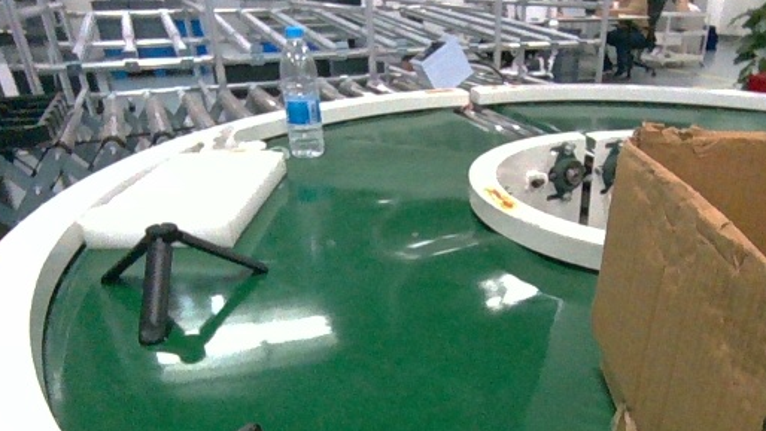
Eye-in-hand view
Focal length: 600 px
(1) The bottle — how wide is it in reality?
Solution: 6.3 cm.
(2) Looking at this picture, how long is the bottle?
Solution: 22.1 cm.
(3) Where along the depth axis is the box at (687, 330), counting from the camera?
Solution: 30.9 cm.
